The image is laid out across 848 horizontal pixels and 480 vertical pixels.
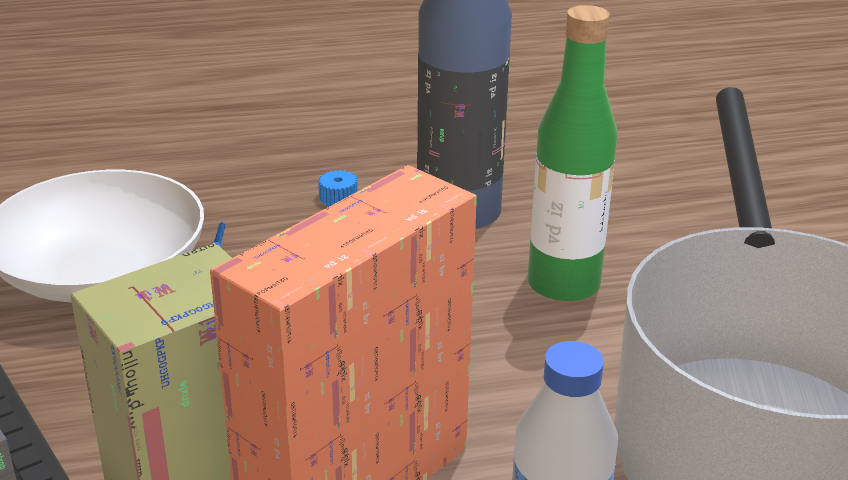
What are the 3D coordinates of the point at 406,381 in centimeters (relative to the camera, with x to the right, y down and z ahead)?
(-1.0, 8.4, 70.1)

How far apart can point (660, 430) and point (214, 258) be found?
0.290 metres

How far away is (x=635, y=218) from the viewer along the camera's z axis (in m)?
1.045

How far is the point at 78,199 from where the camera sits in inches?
39.88

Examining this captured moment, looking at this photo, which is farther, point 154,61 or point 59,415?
point 154,61

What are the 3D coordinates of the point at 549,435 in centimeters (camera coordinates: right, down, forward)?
(6.5, 10.1, 60.9)

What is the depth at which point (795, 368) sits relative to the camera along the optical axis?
860 mm

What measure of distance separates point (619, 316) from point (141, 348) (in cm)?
41.7

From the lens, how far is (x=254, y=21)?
1.421 metres

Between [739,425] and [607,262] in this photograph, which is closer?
[739,425]

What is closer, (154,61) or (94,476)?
(94,476)

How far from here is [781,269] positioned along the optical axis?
2.713 feet

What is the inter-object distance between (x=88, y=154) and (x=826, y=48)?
84.1 centimetres

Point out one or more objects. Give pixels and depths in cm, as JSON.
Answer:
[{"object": "bottle", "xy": [574, 167], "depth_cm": 87.2}]

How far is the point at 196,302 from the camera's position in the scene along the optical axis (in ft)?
2.200

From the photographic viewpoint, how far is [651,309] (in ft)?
2.666

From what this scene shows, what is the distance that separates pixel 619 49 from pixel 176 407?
84.3 cm

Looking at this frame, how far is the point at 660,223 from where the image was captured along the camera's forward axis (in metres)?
1.039
